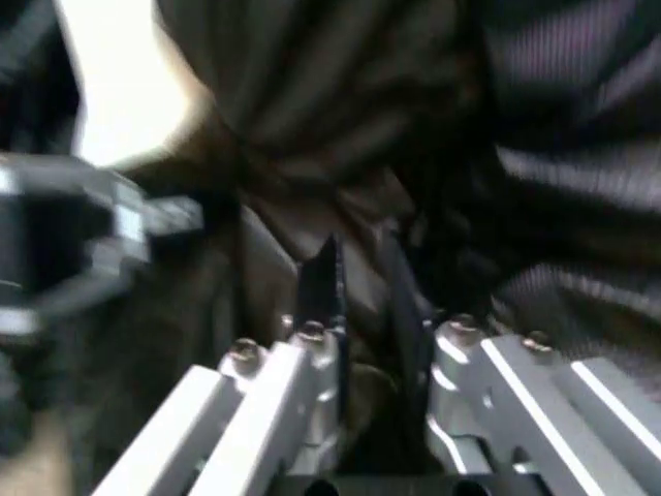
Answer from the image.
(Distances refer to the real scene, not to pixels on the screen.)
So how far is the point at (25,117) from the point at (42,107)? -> About 2.7 centimetres.
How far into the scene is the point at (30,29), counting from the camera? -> About 51.5 centimetres.
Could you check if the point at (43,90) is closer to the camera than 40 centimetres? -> Nope.
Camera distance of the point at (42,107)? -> About 55.7 centimetres.
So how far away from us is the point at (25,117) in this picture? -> About 54.1 centimetres.
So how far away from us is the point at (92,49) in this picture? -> About 51.6 centimetres.
